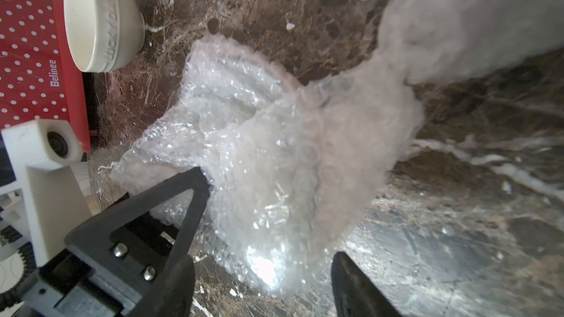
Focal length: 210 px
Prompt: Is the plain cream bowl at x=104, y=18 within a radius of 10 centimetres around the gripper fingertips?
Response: No

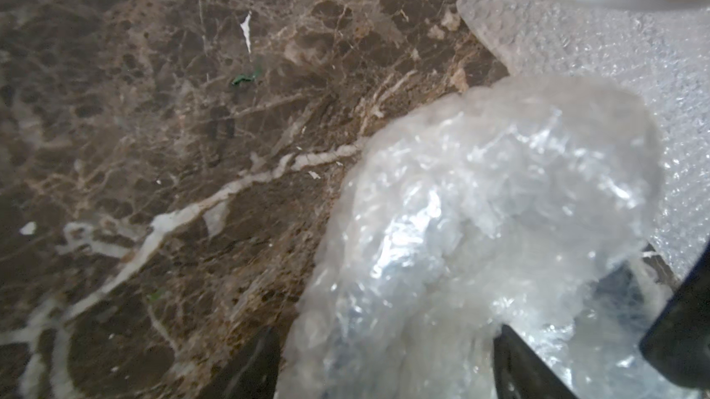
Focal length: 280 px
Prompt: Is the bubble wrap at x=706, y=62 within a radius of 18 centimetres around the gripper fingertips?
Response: No

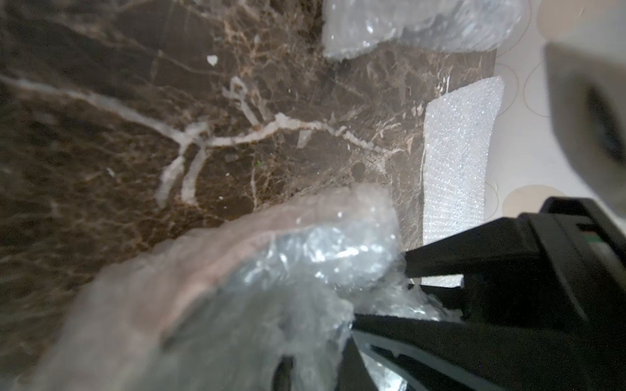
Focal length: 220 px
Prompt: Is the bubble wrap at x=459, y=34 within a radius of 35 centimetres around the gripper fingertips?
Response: Yes

